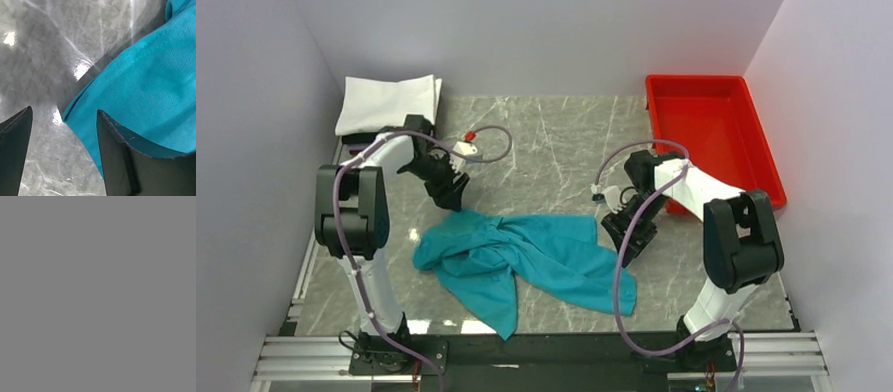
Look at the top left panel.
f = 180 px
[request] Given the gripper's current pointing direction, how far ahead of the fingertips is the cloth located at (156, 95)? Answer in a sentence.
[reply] Ignoring sideways offset, the cloth located at (156, 95) is ahead of the fingertips along the gripper's axis by 1.6 cm.
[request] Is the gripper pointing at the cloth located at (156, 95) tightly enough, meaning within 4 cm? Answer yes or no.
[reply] No
